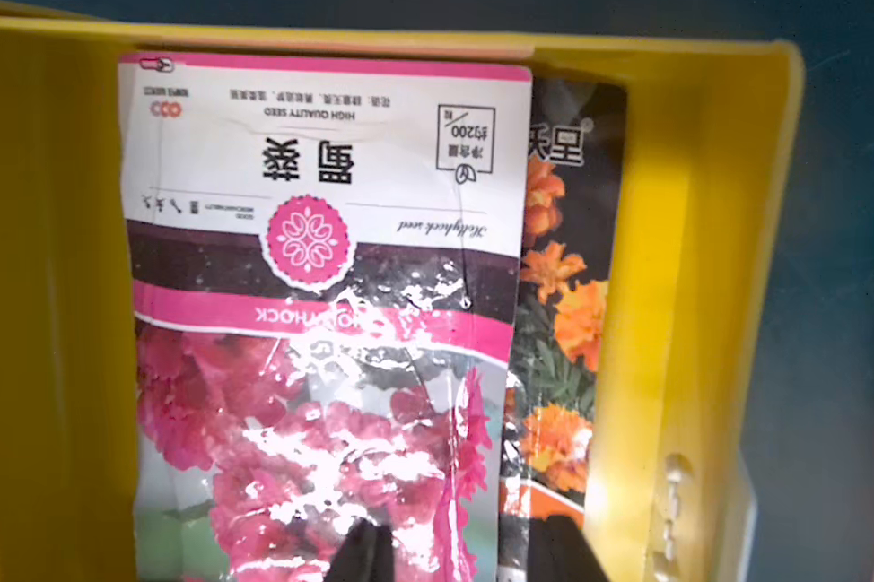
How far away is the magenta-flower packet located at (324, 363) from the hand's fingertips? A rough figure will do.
Measured from the fingertips, the magenta-flower packet located at (324, 363) is 0.07 meters away.

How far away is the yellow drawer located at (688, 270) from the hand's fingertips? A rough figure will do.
Measured from the fingertips, the yellow drawer located at (688, 270) is 0.09 meters away.

